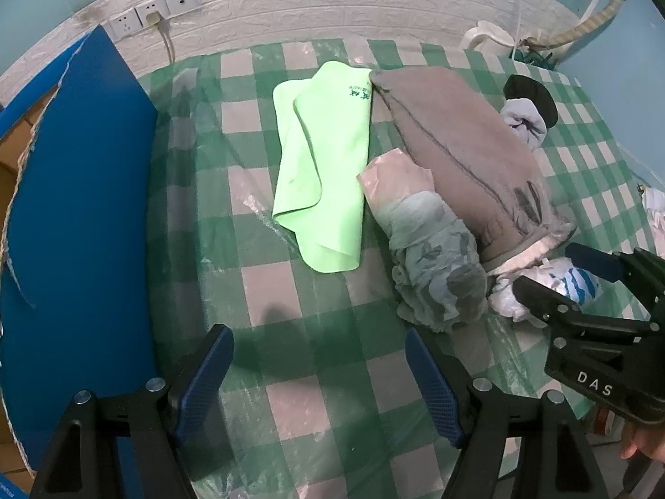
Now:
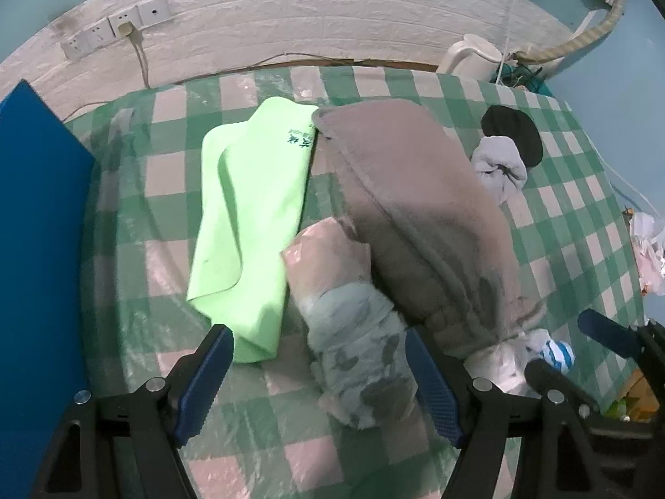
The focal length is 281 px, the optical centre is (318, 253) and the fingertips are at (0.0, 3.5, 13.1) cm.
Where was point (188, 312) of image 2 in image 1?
[273, 227]
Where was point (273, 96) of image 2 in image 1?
[331, 60]
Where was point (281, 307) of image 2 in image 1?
[360, 221]
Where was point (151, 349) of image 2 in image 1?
[233, 264]
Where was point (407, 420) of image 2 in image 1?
[477, 325]
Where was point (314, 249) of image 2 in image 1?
[388, 170]
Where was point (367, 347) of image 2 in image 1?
[447, 238]
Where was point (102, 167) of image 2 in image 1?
[170, 114]
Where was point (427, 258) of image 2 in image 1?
[481, 179]
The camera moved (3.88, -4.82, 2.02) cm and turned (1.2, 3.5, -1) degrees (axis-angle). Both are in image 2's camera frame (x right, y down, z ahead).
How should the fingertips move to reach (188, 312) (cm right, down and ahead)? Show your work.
Match in image 1: (273, 227)
Lens distortion: too large to triangulate
Depth by eye ≈ 15.2 cm
Right of the camera ≈ -7.7 cm
Down from the camera ≈ 3.5 cm
Offset = (right, down, depth) − fingertips = (-7.7, 3.5, 15.2) − (0.0, 3.5, 13.1) = (-7.7, 0.0, 2.1) cm
Would the fingertips close on that exact spot? no
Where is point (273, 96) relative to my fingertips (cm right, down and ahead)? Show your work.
Match in image 1: (331, 60)
Lens distortion: too large to triangulate
Depth by eye ≈ 20.2 cm
Right of the camera ≈ -3.6 cm
Down from the camera ≈ -12.8 cm
Offset = (right, down, depth) − fingertips = (-3.6, -12.8, 20.2) − (0.0, 3.5, 13.1) = (-3.6, -16.3, 7.1) cm
Would the fingertips close on that exact spot? no
